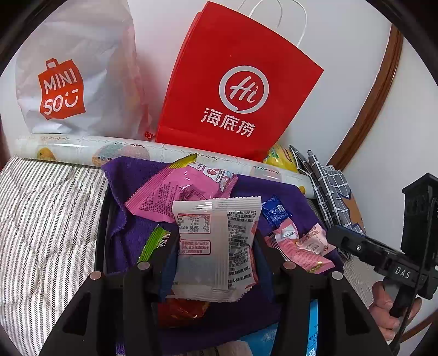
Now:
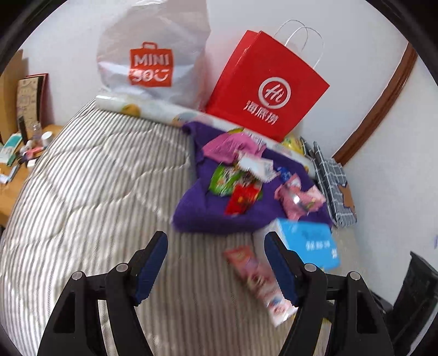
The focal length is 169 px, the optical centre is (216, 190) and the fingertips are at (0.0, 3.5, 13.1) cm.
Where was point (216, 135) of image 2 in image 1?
[149, 176]
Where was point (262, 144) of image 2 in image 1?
[228, 177]
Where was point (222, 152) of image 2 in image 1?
[157, 207]
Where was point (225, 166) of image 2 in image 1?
[166, 228]
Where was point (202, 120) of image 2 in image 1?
[134, 152]
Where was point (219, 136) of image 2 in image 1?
[152, 179]
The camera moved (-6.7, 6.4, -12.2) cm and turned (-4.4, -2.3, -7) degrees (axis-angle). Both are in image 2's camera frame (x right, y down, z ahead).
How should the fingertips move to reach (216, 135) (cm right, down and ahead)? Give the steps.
Match in image 1: (149, 176)
Lens distortion: small
Corrected for the turn = (149, 176) rotated by (4.4, 2.3, 7) degrees = (159, 155)
Parallax in x = 159 - 216 = -57 px
Pixels from centre = 159 - 216 = -57 px
Depth = (focal length * move right - pixels from centre * move ahead) / parallax = (169 * (-6.7) - (-57) * (-12.2)) / (-57) = (-1132.3 - 695.4) / (-57) = -1827.7 / (-57) = 32.1 cm
Right of the camera ~ 0.1 cm
Down from the camera ~ -11.0 cm
From the fingertips = (right, down, depth) - fingertips = (0.1, -11.0, 32.1) - (0.0, 3.5, 13.1) = (0.1, -14.5, 19.0) cm
Would closing now pinch that exact spot? no
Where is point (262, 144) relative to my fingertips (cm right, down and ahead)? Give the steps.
Match in image 1: (228, 177)
Lens distortion: too large to triangulate
Depth ~ 31.3 cm
Right of the camera ~ 9.2 cm
Down from the camera ~ -9.1 cm
From the fingertips = (right, down, depth) - fingertips = (9.2, -9.1, 31.3) - (0.0, 3.5, 13.1) = (9.2, -12.6, 18.2) cm
Would closing now pinch that exact spot? no
